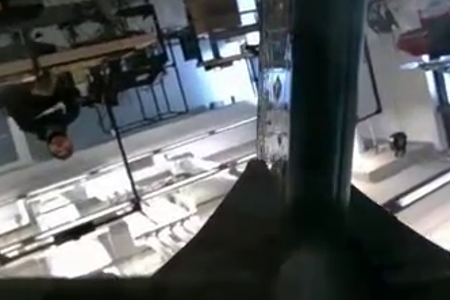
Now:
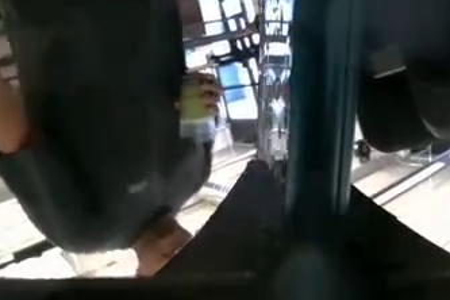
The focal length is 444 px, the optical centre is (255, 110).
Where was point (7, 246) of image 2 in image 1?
[49, 228]
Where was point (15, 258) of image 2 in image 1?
[55, 240]
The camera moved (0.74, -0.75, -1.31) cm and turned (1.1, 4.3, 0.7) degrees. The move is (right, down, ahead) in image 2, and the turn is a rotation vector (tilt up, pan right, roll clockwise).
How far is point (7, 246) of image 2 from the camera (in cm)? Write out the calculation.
Same point in image 1: (49, 228)
Lens distortion: small
Without the rotation = (49, 228) rotated by (-1.1, -4.3, -0.7) degrees = (7, 245)
Parallax in y = 245 - 246 = -1 px, too small to triangulate
Estimated depth ≈ 375.2 cm
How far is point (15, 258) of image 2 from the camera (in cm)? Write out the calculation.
Same point in image 1: (55, 240)
Lens distortion: small
Without the rotation = (55, 240) rotated by (-1.1, -4.3, -0.7) degrees = (14, 257)
Parallax in x = 14 - 15 = -1 px, too small to triangulate
Estimated depth ≈ 372.4 cm
